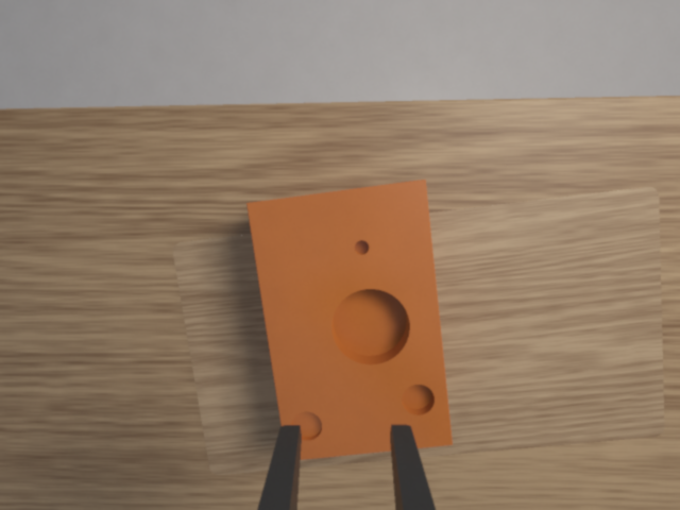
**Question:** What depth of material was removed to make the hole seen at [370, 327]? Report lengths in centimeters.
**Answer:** 1.6

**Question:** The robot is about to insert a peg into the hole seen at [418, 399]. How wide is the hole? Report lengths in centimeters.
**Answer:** 2.2

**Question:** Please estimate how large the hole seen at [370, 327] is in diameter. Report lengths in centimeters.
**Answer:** 5.3

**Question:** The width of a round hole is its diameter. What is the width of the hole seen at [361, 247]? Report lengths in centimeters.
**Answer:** 1.0

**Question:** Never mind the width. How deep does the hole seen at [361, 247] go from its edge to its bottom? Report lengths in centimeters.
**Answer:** 0.7

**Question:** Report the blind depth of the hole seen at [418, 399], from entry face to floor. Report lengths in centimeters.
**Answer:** 0.8

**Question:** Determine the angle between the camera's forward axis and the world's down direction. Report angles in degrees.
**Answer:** 7

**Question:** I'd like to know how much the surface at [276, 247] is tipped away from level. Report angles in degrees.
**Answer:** 0

